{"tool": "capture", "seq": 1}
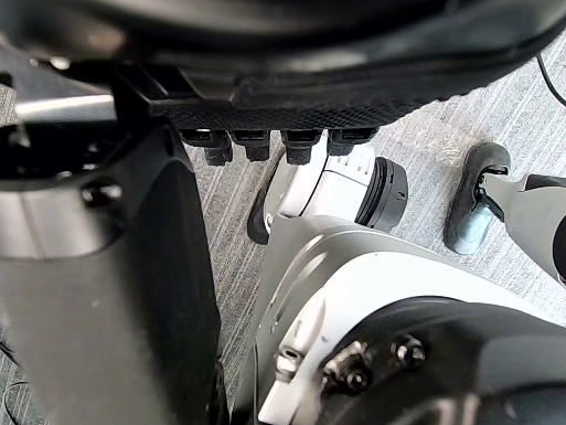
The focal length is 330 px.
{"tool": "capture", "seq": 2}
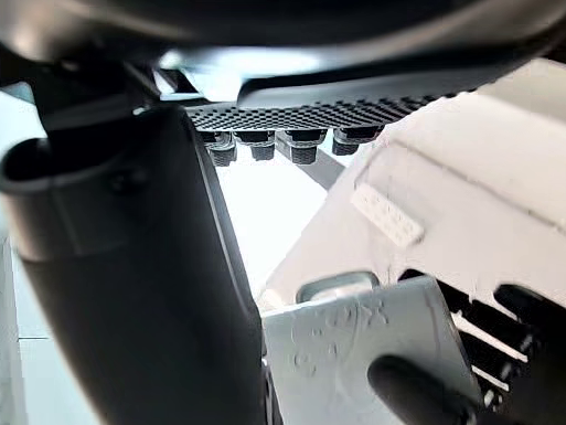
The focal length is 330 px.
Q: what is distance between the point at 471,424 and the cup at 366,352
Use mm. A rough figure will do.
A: 52
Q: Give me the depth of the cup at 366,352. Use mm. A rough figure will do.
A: 153
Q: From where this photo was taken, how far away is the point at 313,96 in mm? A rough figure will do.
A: 63
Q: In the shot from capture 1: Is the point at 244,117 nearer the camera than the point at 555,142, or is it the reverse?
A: point at 244,117
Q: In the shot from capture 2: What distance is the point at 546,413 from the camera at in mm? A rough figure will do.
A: 159
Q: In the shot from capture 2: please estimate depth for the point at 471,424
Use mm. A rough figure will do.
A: 105
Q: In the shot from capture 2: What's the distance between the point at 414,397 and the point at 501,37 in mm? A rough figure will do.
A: 114
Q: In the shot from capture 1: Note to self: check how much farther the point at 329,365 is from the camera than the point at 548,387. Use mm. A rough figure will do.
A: 26
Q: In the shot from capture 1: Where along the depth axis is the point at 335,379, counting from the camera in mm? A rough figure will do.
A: 79
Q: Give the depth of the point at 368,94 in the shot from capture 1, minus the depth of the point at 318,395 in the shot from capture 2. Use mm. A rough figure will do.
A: -100
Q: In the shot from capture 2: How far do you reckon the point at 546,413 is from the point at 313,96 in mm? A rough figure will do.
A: 194
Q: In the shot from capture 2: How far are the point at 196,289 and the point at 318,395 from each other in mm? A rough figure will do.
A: 126
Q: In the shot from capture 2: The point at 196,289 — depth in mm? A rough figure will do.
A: 60
